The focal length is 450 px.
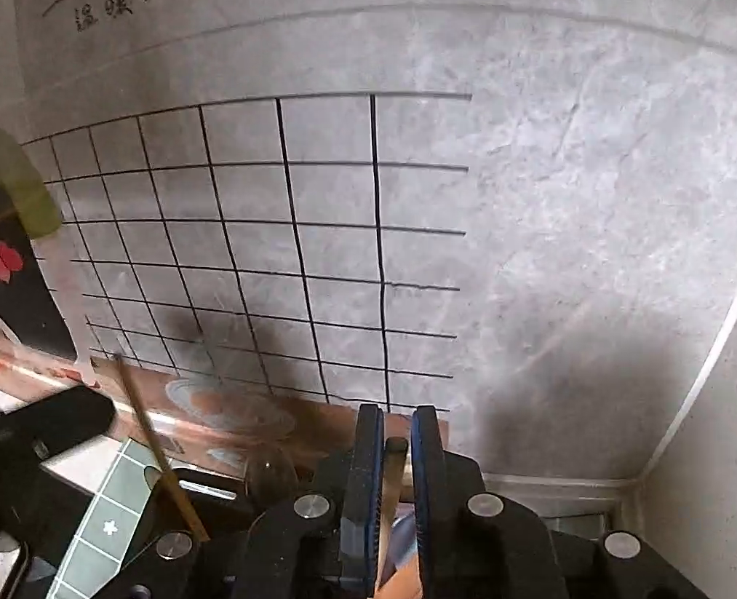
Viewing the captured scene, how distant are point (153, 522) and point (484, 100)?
0.956 ft

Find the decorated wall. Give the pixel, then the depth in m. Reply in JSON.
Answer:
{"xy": [325, 245], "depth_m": 0.214}

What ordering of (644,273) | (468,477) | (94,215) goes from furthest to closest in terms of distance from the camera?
(94,215)
(644,273)
(468,477)

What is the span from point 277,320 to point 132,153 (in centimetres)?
12.5

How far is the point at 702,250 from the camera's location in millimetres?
162

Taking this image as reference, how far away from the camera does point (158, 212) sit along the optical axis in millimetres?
226

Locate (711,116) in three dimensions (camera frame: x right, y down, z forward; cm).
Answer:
(13.4, -7.4, 12.8)

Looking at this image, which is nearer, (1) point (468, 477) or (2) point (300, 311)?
(1) point (468, 477)

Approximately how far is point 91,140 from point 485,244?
0.720ft

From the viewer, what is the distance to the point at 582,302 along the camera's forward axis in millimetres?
197

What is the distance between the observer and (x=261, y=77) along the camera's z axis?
169 millimetres

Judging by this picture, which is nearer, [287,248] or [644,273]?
[644,273]

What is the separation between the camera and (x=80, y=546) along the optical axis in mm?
297

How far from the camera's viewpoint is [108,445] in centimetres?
40.2

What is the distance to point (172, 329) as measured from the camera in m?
0.285

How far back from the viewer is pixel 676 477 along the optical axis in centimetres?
21.3

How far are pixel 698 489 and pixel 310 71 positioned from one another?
28.8 centimetres

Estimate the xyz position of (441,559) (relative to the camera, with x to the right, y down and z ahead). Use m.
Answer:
(0.012, 0.046, 0.069)
